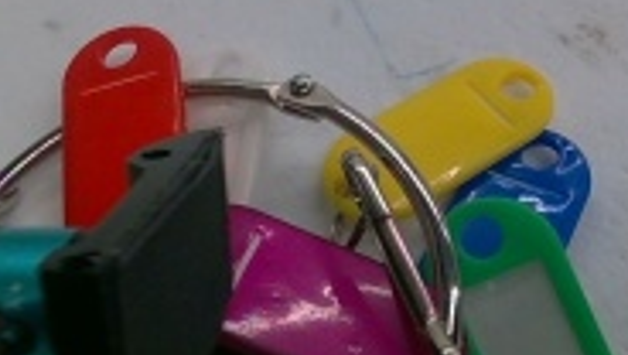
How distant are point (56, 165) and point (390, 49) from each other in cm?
6.9

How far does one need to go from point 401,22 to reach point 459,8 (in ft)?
0.04

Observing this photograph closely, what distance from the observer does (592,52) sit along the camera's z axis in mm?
151

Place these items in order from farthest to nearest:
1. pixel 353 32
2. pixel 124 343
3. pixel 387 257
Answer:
pixel 353 32
pixel 387 257
pixel 124 343

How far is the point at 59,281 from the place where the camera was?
65 millimetres

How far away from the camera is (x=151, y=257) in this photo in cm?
7.2

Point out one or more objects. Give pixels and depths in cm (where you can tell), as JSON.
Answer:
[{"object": "metal ring", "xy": [387, 158]}, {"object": "green tag", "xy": [540, 325], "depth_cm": 11.3}, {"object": "magenta tag", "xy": [308, 305], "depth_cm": 10.8}]

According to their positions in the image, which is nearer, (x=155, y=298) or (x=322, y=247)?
(x=155, y=298)

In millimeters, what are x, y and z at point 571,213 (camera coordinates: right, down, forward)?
(46, 6, 129)

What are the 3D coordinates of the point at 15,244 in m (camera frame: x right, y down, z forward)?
(-0.029, 0.006, 0.077)

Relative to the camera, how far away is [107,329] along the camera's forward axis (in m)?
0.07

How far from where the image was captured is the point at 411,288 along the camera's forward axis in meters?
0.10

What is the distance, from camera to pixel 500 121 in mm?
137

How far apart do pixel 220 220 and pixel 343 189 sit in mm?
48

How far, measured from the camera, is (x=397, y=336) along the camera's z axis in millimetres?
106

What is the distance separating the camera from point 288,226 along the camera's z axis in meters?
0.12

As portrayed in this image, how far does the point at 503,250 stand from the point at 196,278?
53 mm

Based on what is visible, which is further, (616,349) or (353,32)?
(353,32)
